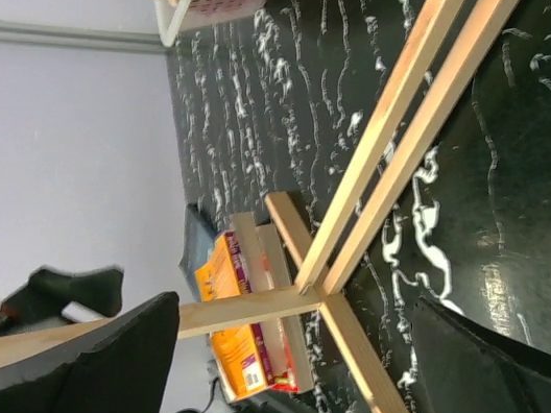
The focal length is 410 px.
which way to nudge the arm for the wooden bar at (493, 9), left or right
right

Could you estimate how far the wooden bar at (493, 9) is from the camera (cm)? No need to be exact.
20

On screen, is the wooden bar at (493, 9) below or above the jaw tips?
above

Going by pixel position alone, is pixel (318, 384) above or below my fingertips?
below

